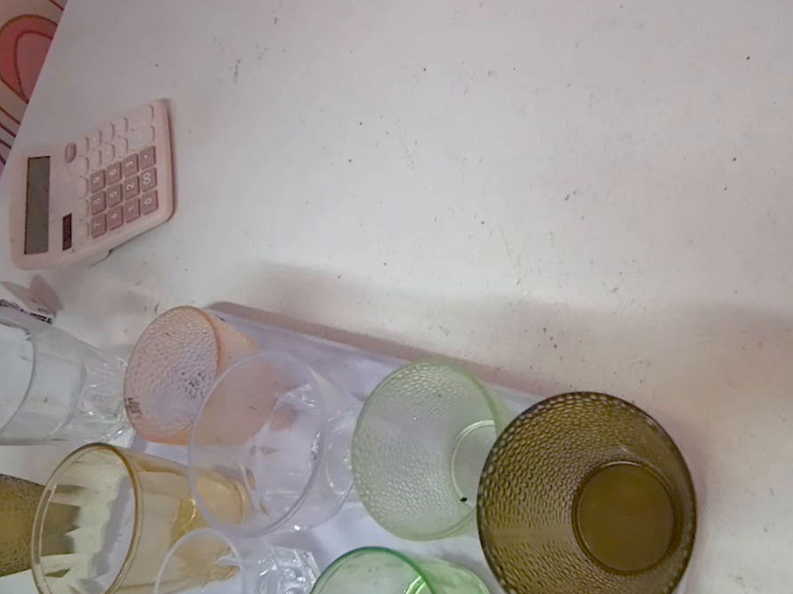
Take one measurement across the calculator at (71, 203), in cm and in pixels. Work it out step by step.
Actual size: about 15.4 cm
Endpoints: (11, 229), (171, 160)
Size in pixels = sqrt((171 - 11)^2 + (229 - 160)^2) = 174 px
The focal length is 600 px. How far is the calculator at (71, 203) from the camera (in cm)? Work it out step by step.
Depth = focal length * actual size / size in pixels = 600 * 15.4 / 174 = 53.1 cm
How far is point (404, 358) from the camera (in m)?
0.37
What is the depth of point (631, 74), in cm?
35.2
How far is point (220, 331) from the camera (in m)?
0.33
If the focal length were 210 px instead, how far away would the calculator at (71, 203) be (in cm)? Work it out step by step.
Depth = focal length * actual size / size in pixels = 210 * 15.4 / 174 = 18.6 cm
